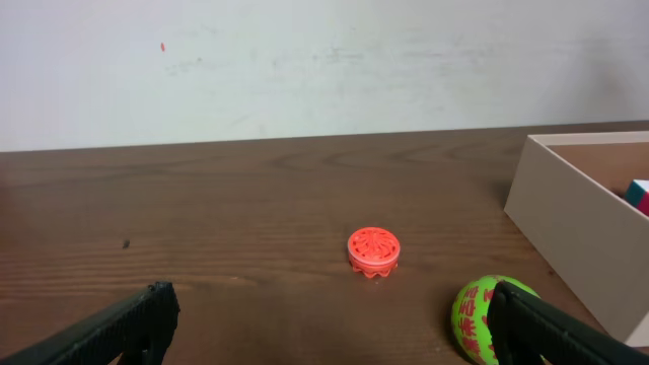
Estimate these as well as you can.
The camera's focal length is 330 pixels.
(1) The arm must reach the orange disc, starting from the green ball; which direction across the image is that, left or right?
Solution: left
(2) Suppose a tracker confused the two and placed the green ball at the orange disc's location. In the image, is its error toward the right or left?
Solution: left
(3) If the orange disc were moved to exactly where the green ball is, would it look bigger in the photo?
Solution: yes
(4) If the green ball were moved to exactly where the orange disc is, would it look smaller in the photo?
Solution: yes
